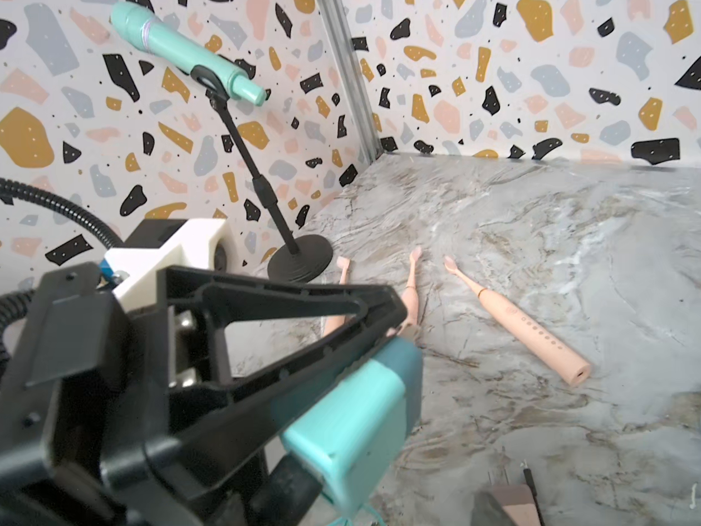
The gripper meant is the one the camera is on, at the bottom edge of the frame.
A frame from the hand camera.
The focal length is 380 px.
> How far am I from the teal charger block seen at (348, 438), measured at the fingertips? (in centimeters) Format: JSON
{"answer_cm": 1.8}
